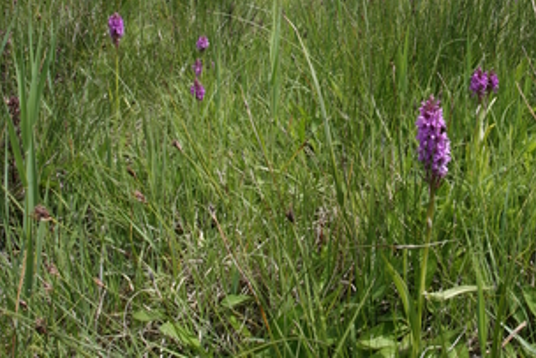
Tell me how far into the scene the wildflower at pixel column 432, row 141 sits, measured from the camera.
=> 30.2 in
